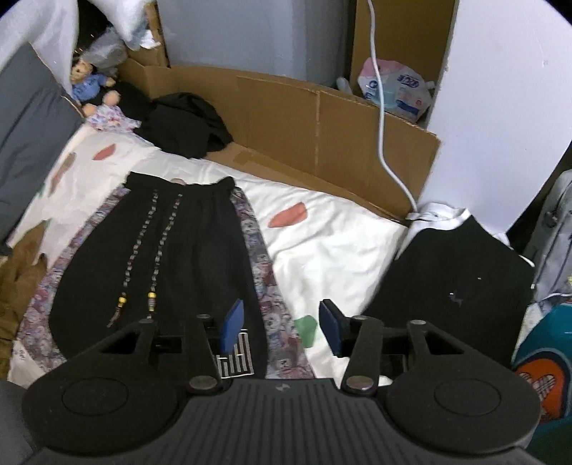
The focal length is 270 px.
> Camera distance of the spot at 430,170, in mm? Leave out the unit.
401
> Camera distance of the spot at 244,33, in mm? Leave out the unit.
466
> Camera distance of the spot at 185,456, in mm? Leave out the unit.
33
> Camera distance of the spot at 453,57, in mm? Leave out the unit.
241
